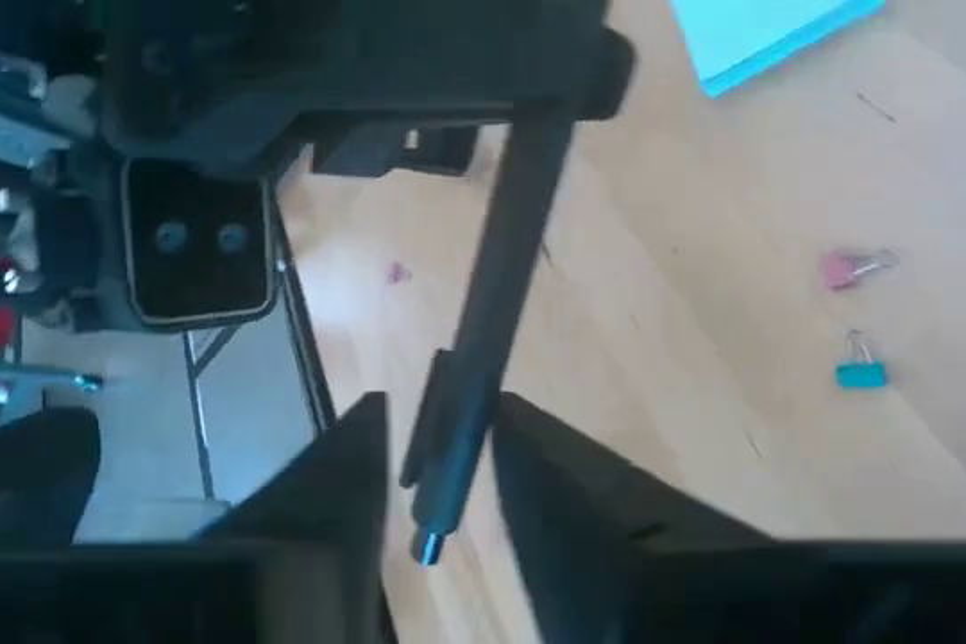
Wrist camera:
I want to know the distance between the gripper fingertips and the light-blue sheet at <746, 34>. 28.8 centimeters
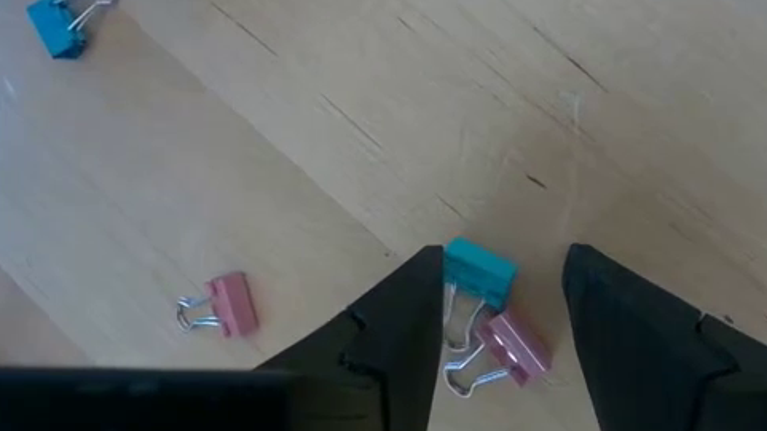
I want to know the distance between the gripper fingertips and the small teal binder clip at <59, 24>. 10.9 centimeters
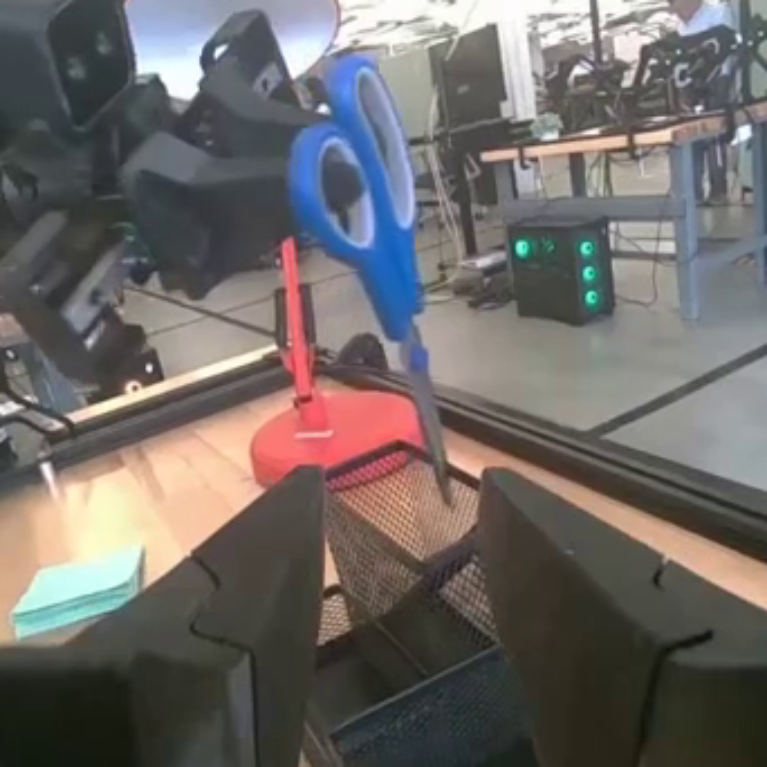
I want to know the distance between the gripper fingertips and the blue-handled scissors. 17.1 centimeters
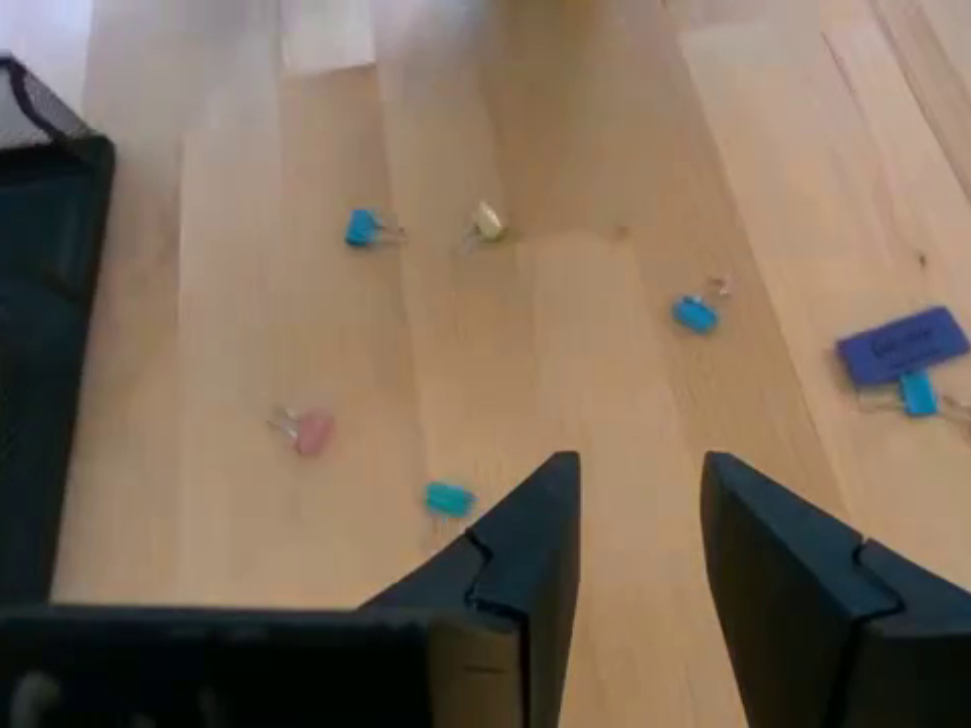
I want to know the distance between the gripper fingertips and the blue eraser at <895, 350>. 17.5 centimeters
